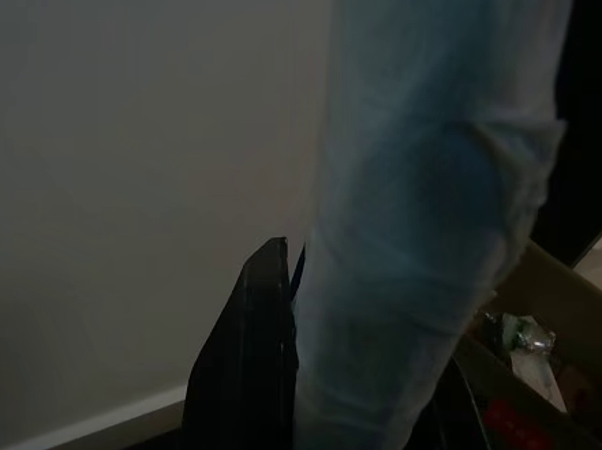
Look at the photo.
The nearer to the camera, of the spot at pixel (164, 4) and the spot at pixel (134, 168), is the spot at pixel (164, 4).
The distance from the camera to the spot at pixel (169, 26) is 13.7 inches.
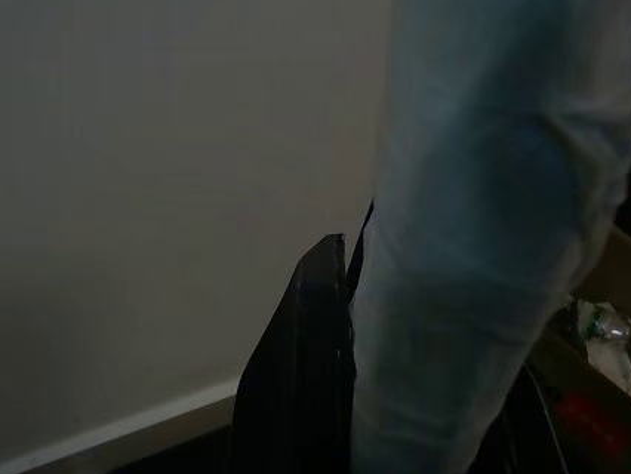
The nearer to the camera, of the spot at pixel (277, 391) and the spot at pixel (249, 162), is the spot at pixel (277, 391).
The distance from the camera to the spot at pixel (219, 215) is 19.4 inches.
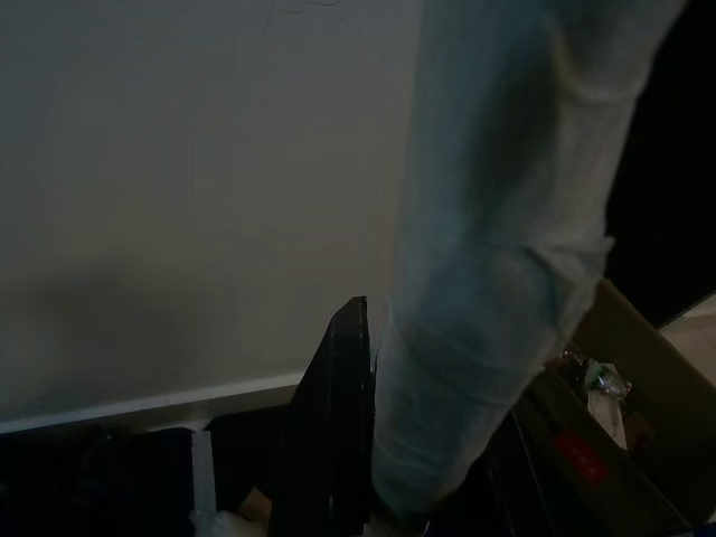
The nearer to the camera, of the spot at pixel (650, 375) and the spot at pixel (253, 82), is the spot at pixel (253, 82).
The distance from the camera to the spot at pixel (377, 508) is 2.7 inches.
